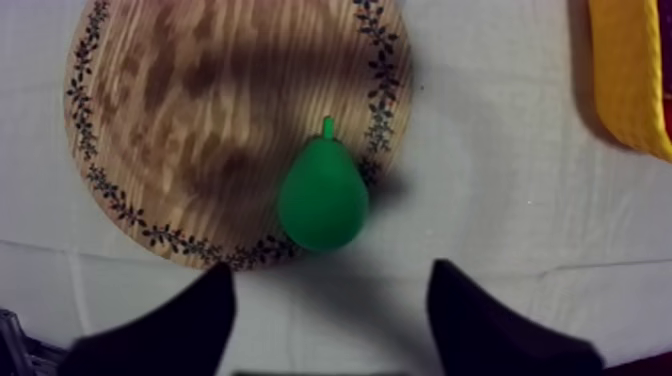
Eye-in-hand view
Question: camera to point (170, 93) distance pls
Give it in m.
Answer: About 0.283 meters.

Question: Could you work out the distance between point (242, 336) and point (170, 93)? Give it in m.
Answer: About 0.219 meters.

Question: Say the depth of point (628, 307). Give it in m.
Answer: About 0.332 meters.

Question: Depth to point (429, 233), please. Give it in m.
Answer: About 0.309 meters.

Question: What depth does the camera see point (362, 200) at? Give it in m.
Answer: About 0.247 meters.

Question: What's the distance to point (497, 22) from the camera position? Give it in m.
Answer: About 0.280 meters.

